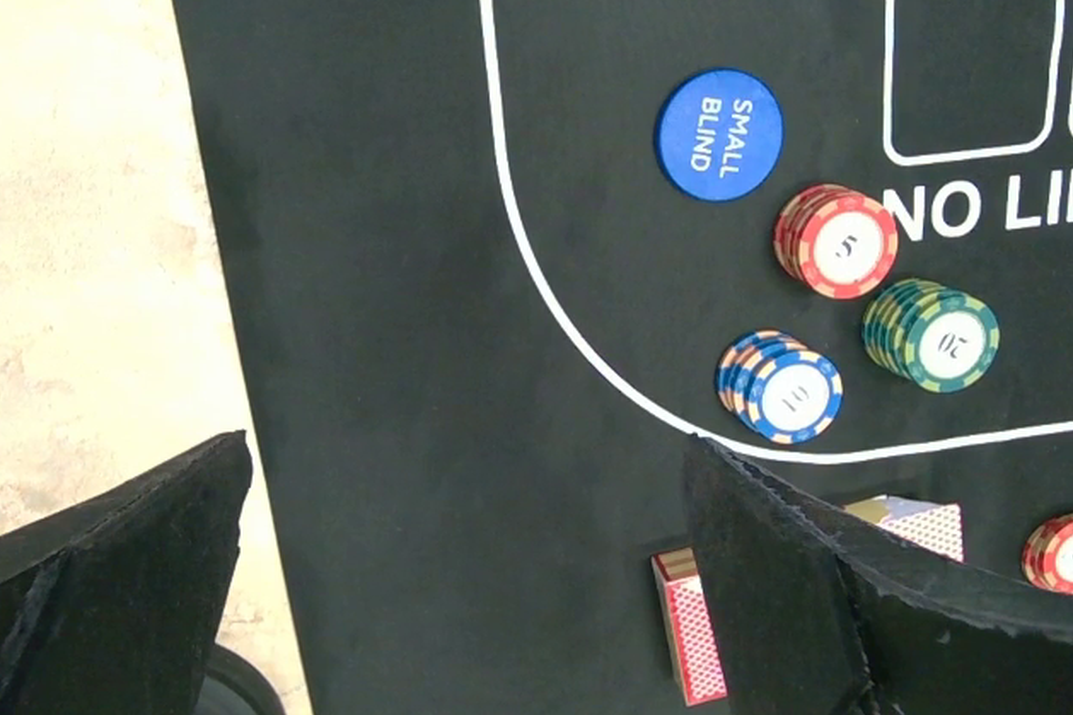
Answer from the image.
Query: Is the blue small-blind disc's width under 3 cm?
Result: nope
Query: What's the depth of the blue small-blind disc in this frame?
Result: roughly 27.6 cm
